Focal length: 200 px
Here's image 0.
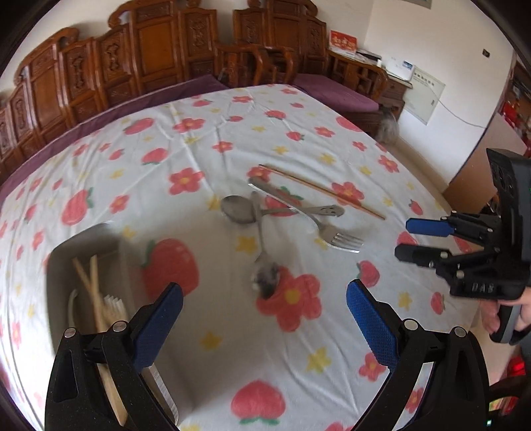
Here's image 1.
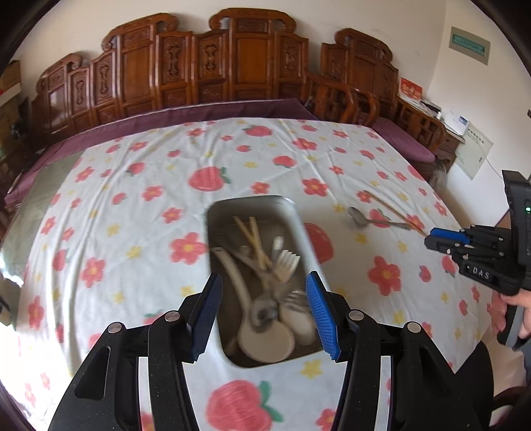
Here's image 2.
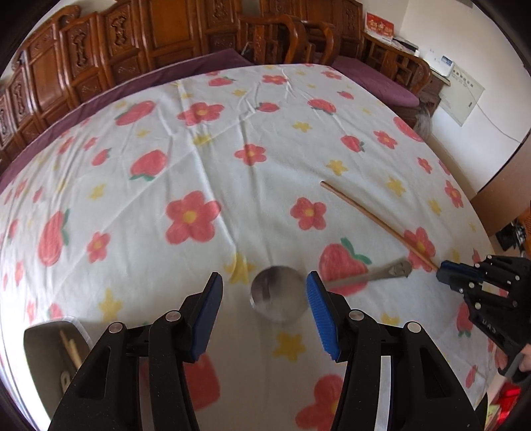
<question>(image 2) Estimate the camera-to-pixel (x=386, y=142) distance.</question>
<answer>26.1 cm</answer>
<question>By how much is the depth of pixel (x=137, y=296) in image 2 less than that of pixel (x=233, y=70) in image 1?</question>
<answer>79.2 cm</answer>
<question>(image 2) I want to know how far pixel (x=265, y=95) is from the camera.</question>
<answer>29.1 cm</answer>
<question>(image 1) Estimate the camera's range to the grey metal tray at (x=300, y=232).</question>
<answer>26.2 cm</answer>
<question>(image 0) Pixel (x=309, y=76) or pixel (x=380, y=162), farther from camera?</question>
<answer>pixel (x=309, y=76)</answer>
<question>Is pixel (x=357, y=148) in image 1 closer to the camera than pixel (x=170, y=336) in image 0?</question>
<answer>no</answer>
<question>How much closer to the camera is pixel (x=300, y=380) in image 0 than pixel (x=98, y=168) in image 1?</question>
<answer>24.5 cm</answer>
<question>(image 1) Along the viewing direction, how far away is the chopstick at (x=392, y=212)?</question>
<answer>37.2 cm</answer>
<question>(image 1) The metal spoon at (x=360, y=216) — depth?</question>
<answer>34.6 cm</answer>
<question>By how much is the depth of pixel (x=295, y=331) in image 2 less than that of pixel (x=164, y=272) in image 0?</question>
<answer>6.0 cm</answer>
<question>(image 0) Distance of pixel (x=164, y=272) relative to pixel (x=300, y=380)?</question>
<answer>18.0 cm</answer>
